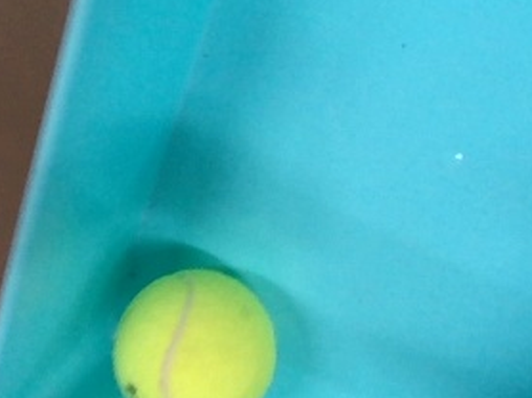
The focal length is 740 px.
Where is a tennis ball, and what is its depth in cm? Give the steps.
Pixel: (192, 341)
Endpoints: (113, 352), (274, 352)
Apparent size = 274 - 113 = 161 px
Physical size ~ 6.3 cm
Distance from the camera = focal length * physical size / apparent size = 740 * 6.3 / 161 = 29.0 cm
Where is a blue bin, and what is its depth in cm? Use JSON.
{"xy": [456, 44], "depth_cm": 26.9}
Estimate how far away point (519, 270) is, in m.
0.29
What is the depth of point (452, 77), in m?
0.27
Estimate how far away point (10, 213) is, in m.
0.34
